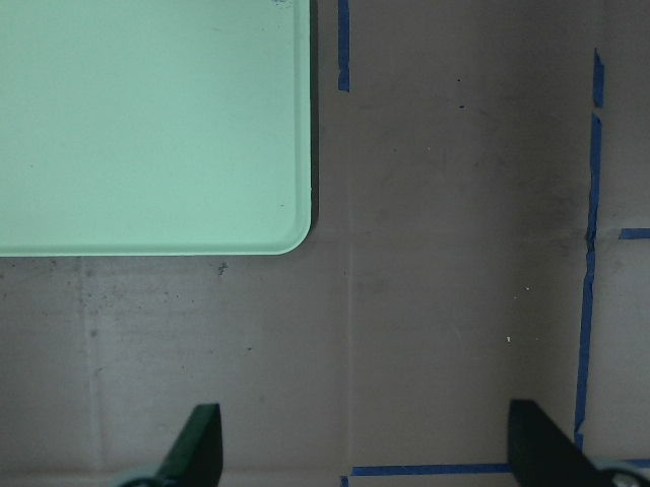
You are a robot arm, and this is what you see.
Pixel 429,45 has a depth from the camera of 43 cm.
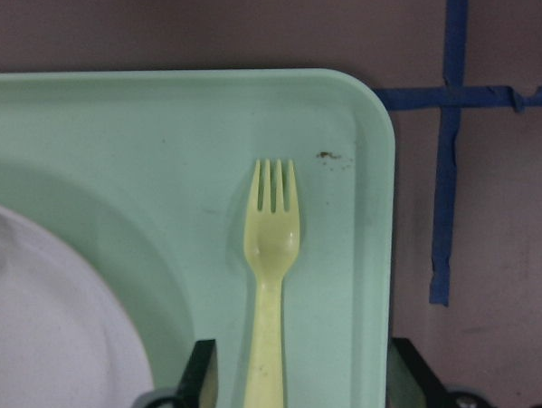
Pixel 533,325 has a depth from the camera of 23 cm.
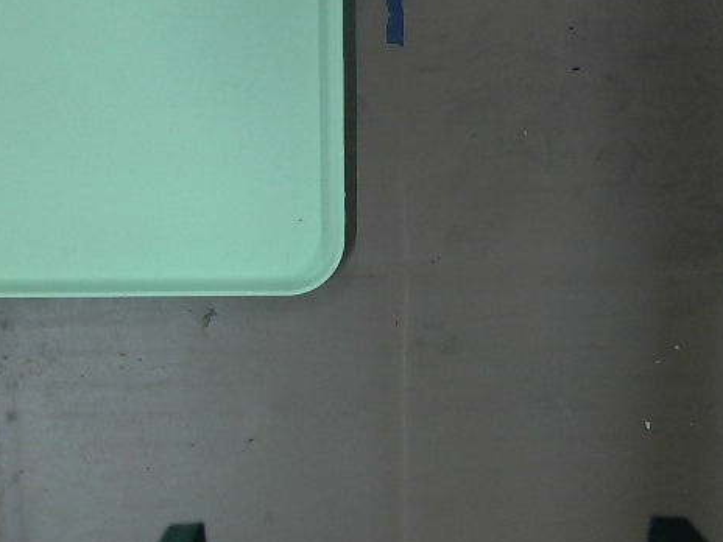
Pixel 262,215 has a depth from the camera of 44 cm.
